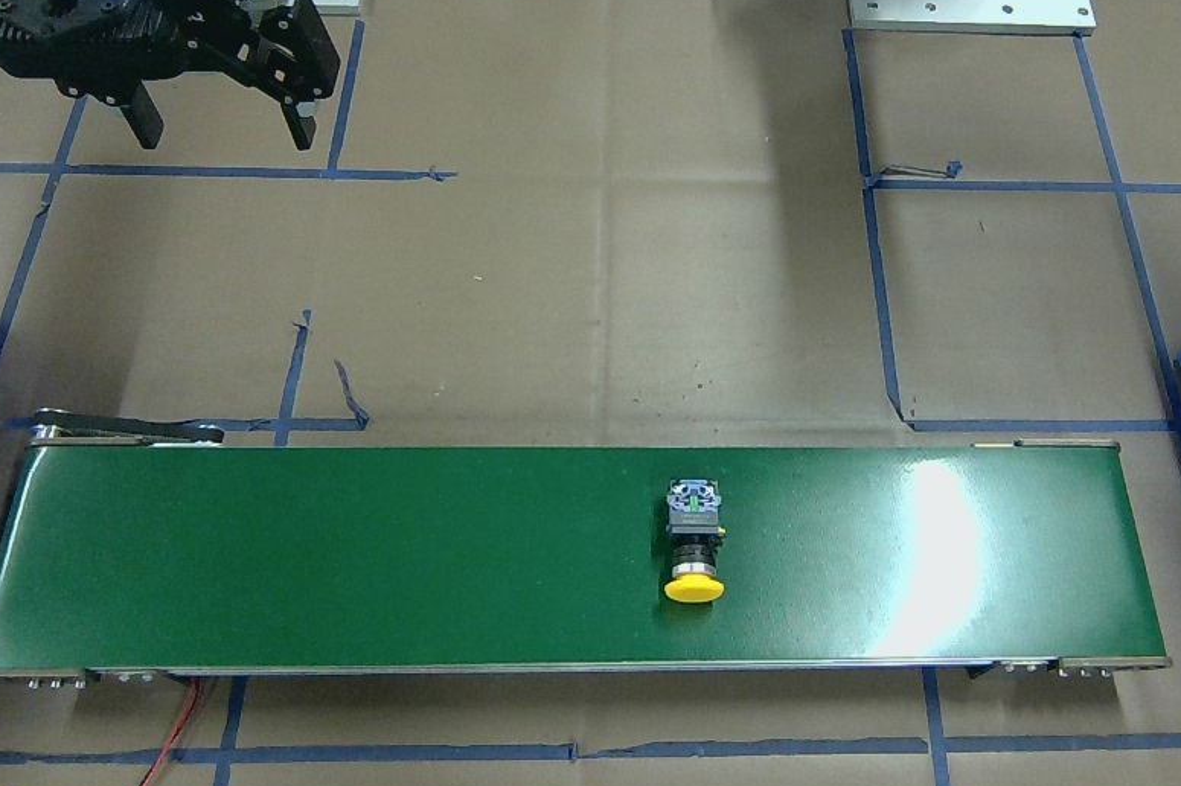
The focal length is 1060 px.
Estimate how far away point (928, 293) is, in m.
0.935
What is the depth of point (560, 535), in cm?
74.3
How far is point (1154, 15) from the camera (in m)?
1.110
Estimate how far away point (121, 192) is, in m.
0.942
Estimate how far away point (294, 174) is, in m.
0.957
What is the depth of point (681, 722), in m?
0.745
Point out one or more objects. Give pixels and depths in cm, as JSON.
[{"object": "red black power wire", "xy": [182, 725], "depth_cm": 72.7}]
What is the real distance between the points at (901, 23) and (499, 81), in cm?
41.0
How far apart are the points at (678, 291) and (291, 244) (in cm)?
34.0
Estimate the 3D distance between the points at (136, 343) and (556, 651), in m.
0.446
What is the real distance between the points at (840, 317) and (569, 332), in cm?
23.2
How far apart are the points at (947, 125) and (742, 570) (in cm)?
50.2
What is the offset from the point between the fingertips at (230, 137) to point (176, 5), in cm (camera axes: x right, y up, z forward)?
2.4, 5.0, -11.9
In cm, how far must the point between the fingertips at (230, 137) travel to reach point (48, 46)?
17.7
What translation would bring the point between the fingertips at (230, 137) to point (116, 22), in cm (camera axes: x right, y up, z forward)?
2.5, 2.9, -17.5
